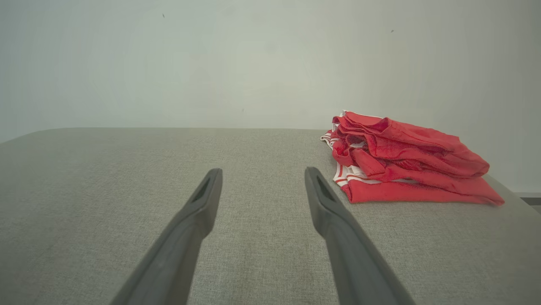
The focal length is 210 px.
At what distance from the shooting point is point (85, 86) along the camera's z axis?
2.032 feet

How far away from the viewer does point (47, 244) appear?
202mm

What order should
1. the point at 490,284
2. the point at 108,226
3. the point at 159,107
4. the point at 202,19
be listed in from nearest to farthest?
the point at 490,284 < the point at 108,226 < the point at 202,19 < the point at 159,107

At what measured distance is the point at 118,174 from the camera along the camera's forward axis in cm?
29.2

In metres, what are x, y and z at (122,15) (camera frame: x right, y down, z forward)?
(-0.388, -0.400, 0.528)

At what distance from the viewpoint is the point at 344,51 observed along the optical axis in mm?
537

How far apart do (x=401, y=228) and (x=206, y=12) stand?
62.2 cm

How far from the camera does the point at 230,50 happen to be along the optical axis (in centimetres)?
55.4

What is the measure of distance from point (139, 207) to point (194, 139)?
0.638ft

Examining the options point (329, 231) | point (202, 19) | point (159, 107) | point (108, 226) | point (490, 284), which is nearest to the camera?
point (329, 231)

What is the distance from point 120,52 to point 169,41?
15.2cm

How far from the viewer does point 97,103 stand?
25.30 inches

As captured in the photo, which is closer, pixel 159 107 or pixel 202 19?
pixel 202 19

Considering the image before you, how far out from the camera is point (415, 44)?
1.685 feet

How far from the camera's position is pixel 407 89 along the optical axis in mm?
566

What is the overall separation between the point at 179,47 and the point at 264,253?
59.3 centimetres

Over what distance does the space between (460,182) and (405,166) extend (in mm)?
76

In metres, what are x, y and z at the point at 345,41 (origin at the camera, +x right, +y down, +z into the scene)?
(0.191, -0.321, 0.525)

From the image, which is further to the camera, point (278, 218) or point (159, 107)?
point (159, 107)

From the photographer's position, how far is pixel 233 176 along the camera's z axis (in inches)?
11.70

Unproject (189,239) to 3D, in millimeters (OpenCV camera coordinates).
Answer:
(-27, 24, 70)

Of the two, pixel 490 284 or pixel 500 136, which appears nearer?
pixel 490 284

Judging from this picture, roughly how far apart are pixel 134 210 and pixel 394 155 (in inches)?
12.51
